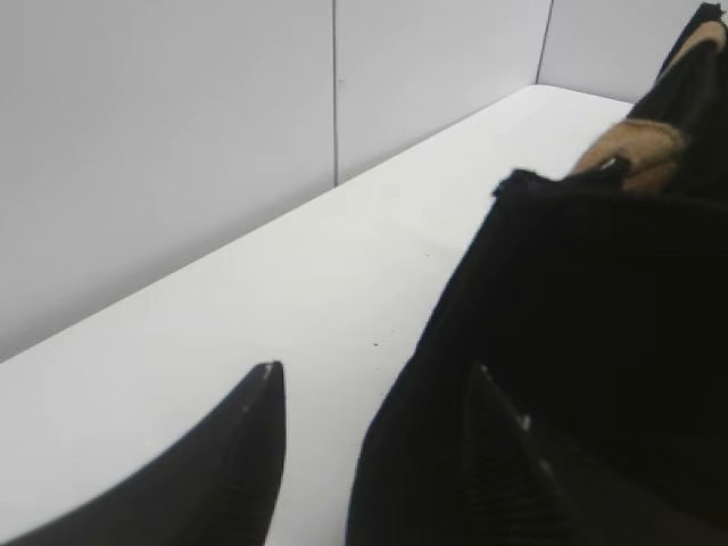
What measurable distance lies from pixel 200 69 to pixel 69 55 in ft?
0.285

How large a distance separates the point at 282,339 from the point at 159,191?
0.455 feet

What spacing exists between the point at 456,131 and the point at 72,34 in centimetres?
43.0

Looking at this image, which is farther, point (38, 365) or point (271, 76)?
point (271, 76)

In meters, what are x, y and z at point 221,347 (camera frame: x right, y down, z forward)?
(-0.088, 0.057, 0.344)

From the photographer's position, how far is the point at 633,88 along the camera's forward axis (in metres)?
0.747

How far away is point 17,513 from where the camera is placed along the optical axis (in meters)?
0.250

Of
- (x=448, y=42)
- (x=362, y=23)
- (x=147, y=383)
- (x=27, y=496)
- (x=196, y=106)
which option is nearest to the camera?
(x=27, y=496)

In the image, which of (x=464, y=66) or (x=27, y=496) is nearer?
(x=27, y=496)

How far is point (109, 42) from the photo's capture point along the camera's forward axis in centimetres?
32.9

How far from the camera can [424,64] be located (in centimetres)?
57.8

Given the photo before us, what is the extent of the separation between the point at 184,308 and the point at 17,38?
179 mm

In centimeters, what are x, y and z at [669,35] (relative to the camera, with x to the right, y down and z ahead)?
(37.7, -27.0, 69.8)

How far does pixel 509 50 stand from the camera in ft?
2.300

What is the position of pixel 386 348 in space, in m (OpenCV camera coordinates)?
(0.014, 0.058, 0.346)

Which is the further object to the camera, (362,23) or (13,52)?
(362,23)

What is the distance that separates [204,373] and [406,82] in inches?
14.52

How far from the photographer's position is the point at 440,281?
40.5 centimetres

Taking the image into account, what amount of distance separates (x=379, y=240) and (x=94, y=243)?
20.5cm

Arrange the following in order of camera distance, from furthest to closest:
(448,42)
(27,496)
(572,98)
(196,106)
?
1. (572,98)
2. (448,42)
3. (196,106)
4. (27,496)

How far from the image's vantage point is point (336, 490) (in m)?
0.263

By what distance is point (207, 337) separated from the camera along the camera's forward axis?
35.1 centimetres

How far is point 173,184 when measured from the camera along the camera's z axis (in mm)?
398
